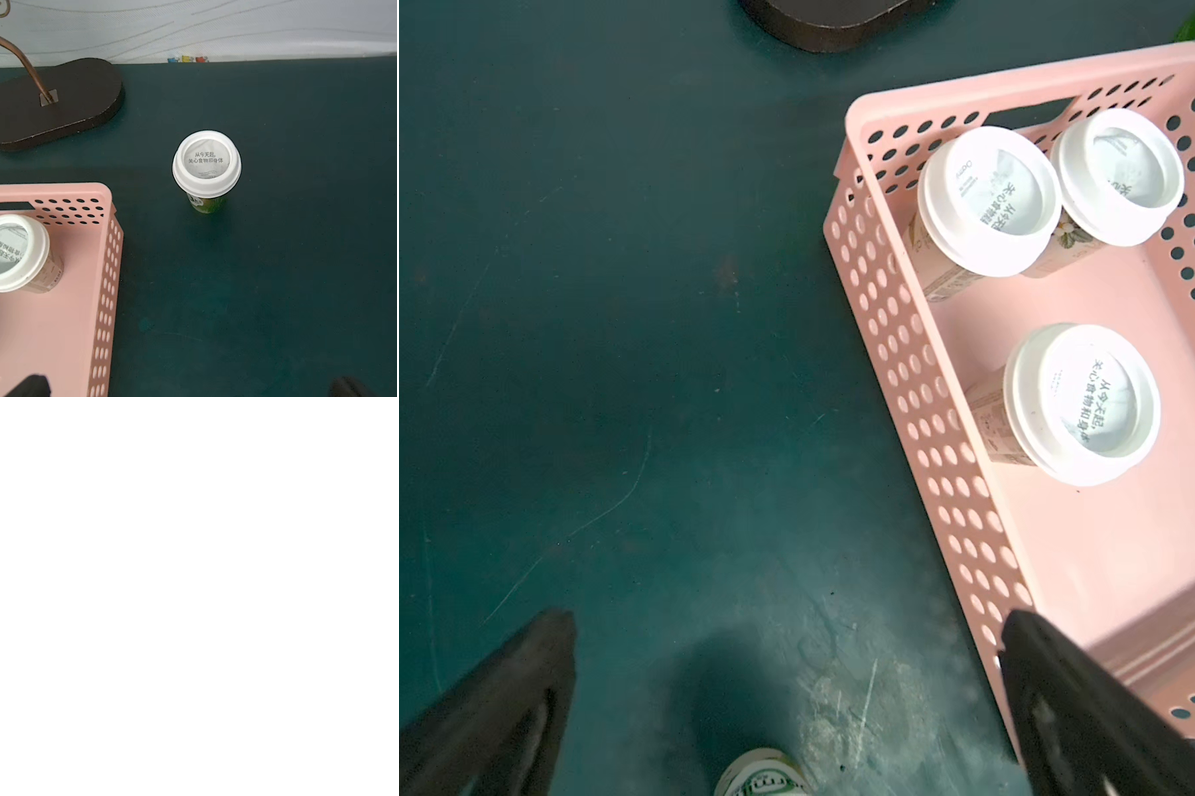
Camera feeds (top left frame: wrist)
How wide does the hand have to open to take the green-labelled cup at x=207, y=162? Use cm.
about 7.0 cm
